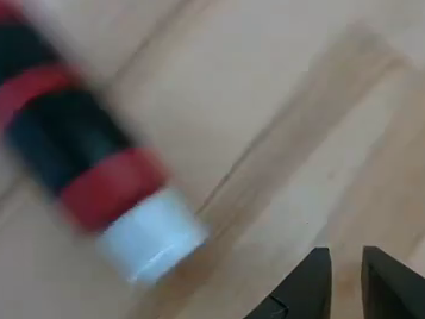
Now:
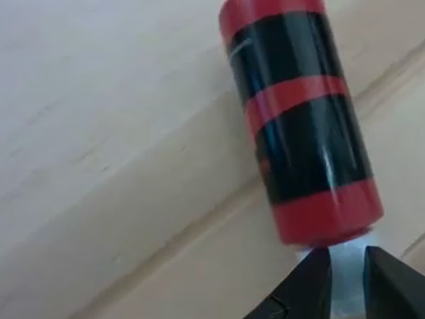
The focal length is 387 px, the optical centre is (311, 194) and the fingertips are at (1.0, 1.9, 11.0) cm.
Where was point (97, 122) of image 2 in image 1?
out of view
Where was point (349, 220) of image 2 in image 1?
[122, 186]
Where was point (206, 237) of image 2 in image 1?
out of view
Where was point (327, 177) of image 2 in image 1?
[88, 154]
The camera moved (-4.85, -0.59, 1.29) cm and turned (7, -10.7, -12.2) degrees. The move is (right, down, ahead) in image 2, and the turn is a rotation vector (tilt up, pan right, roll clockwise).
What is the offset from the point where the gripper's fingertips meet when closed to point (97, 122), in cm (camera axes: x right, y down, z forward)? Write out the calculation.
Match in image 1: out of view, so can't triangulate
Depth by eye ≈ 13.5 cm
Right of the camera = (x - centre x) · depth / focal length = (97 - 311) · 13.5 / 387 = -7.5 cm
Down from the camera = (y - centre y) · depth / focal length = (122 - 194) · 13.5 / 387 = -2.5 cm
Offset = (right, down, depth) - fingertips = (-7.5, -2.5, 13.5) - (1.0, 1.9, 11.0) = (-8.5, -4.4, 2.5) cm
Between the fingers? no
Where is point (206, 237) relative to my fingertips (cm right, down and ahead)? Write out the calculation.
Match in image 1: out of view, so can't triangulate
Depth by eye ≈ 13.3 cm
Right of the camera = (x - centre x) · depth / focal length = (206 - 311) · 13.3 / 387 = -3.6 cm
Down from the camera = (y - centre y) · depth / focal length = (237 - 194) · 13.3 / 387 = 1.5 cm
Offset = (right, down, depth) - fingertips = (-3.6, 1.5, 13.3) - (1.0, 1.9, 11.0) = (-4.6, -0.4, 2.3) cm
Between the fingers? no
